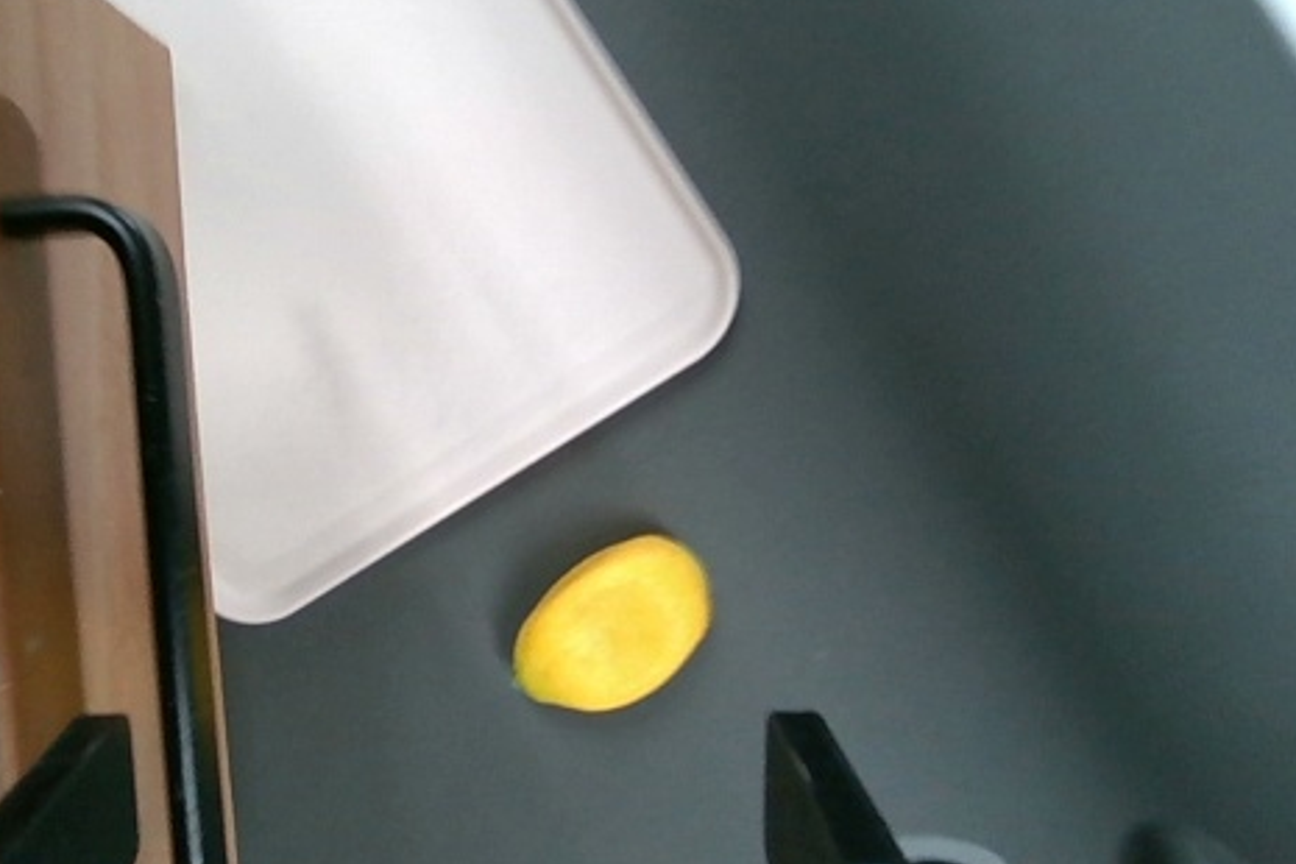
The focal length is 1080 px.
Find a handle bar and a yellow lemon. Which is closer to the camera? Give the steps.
Handle bar: pixel (168, 586), depth ≈ 18.7 cm
Yellow lemon: pixel (614, 622), depth ≈ 41.3 cm
Compare the depths: 18.7 < 41.3
Closer to the camera: handle bar
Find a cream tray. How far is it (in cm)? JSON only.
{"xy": [355, 168], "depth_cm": 45.8}
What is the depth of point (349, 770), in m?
0.463
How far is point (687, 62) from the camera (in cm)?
44.5
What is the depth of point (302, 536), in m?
0.462
